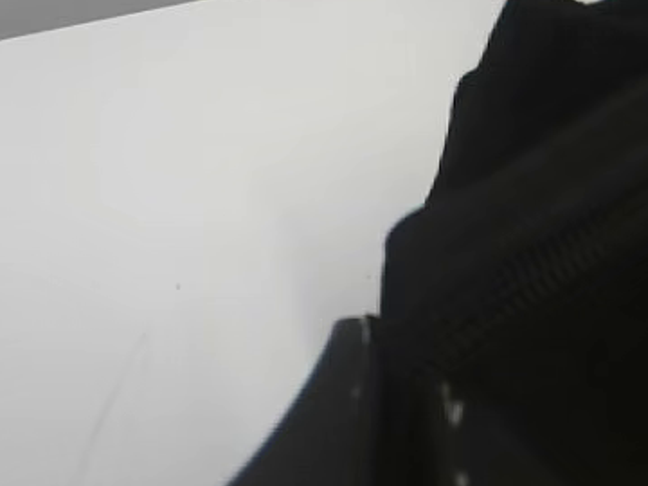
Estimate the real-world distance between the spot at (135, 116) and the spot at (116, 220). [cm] 6.9 cm
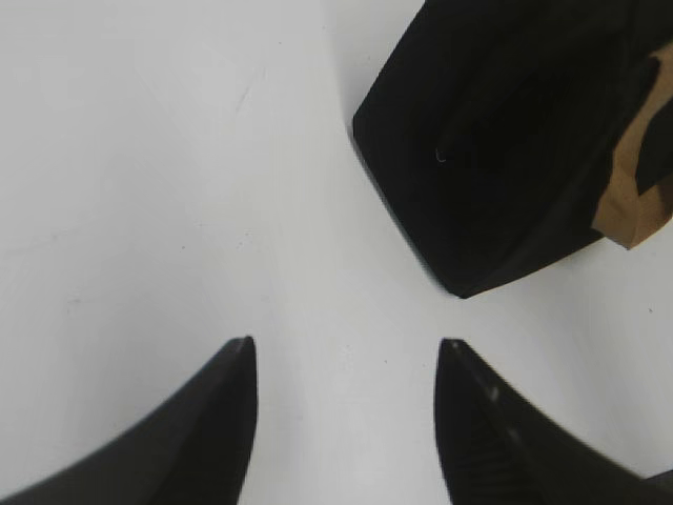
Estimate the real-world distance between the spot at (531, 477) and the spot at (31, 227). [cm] 33.1 cm
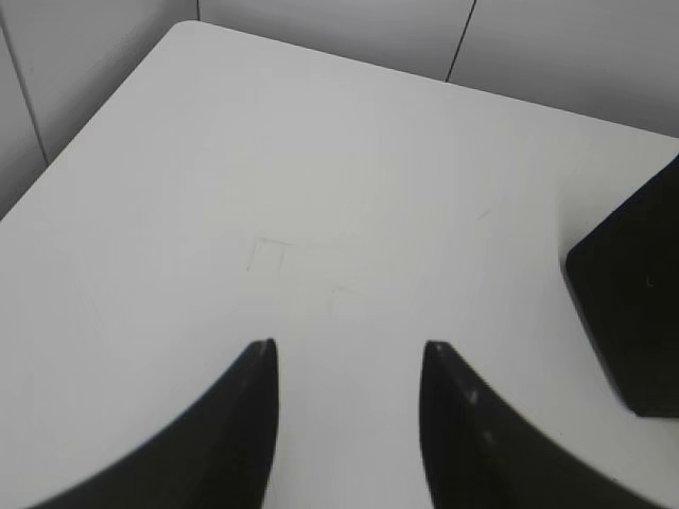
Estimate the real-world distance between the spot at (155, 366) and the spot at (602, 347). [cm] 33.9 cm
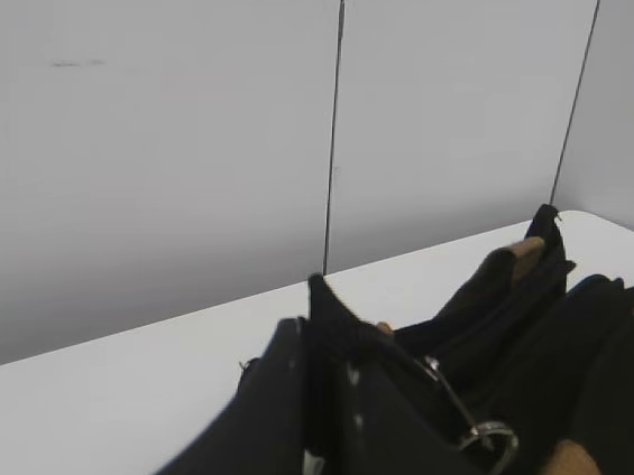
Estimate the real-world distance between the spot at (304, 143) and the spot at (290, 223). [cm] 10.0 cm
